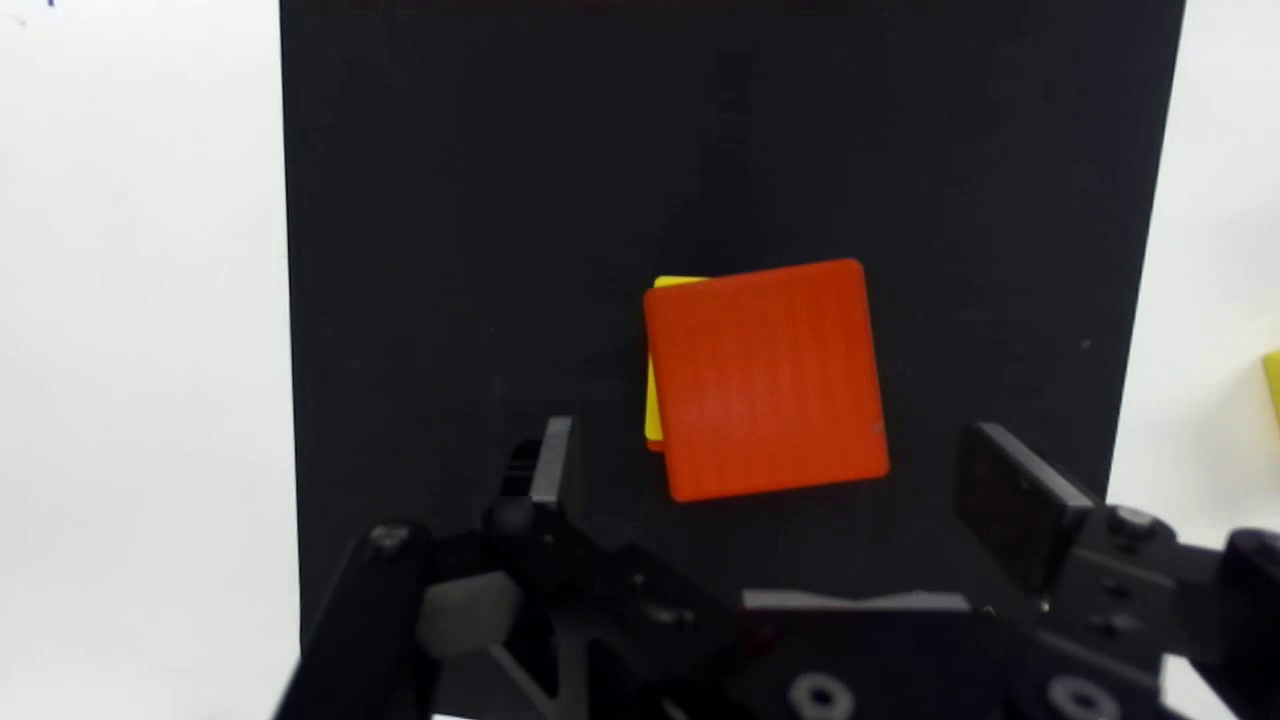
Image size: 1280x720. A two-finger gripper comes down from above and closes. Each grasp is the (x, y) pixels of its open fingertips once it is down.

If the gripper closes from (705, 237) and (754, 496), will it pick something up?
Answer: Yes

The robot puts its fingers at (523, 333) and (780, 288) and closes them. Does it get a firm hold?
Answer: No

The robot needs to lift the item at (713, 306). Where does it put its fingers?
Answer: [[625, 385], [887, 347]]

